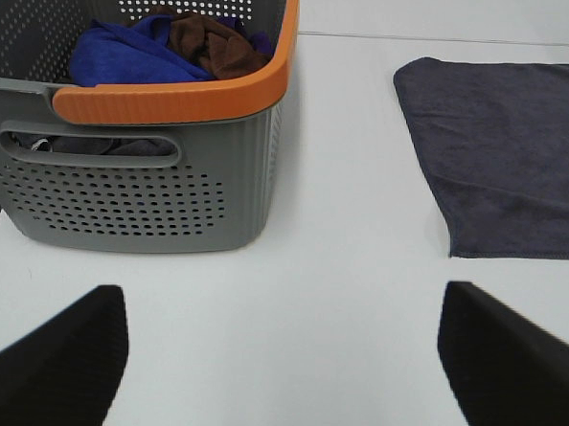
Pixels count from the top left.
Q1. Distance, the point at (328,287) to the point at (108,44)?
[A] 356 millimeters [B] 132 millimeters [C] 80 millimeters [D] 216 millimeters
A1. A

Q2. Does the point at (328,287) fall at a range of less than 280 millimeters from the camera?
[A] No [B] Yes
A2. A

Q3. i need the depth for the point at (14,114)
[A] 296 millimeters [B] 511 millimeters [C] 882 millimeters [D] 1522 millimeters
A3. A

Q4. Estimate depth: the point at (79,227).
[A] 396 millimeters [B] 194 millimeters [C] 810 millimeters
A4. A

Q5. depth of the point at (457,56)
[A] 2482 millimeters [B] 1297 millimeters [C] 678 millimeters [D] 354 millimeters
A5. C

